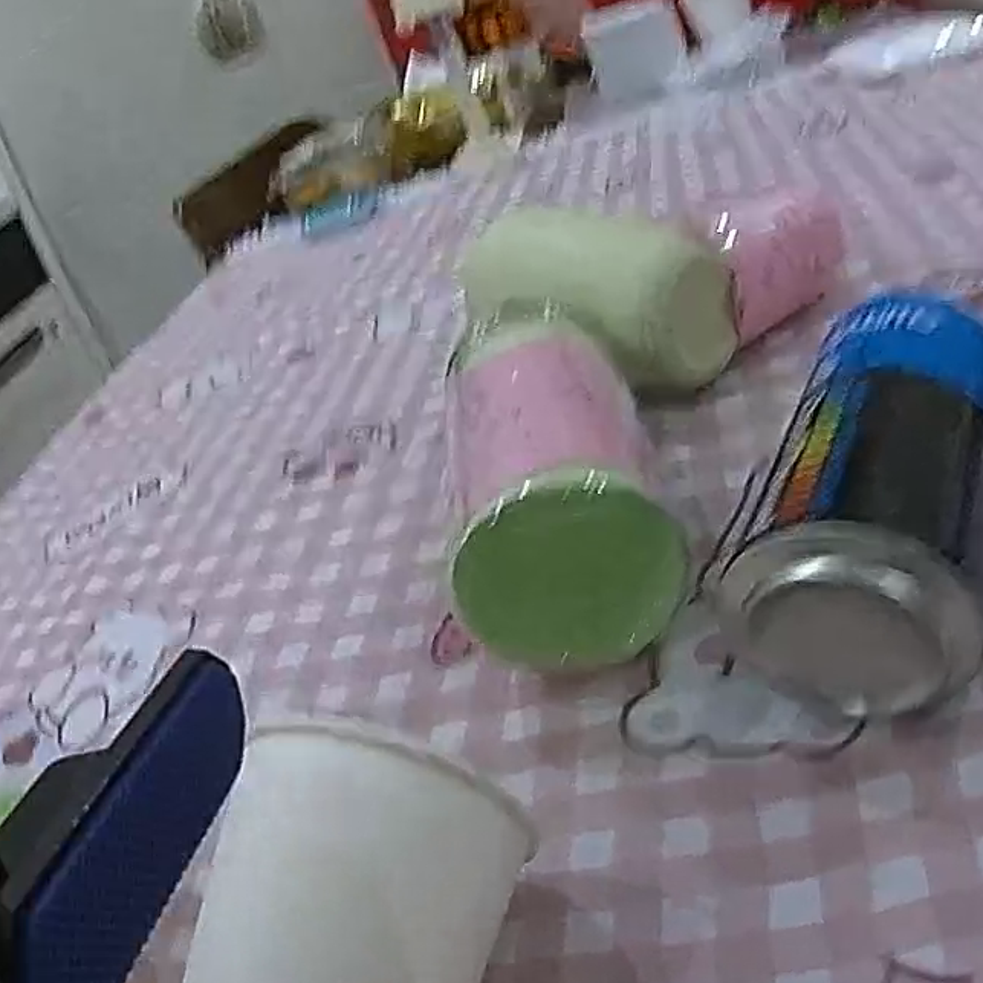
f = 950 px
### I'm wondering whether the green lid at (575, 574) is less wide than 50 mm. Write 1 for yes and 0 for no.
0

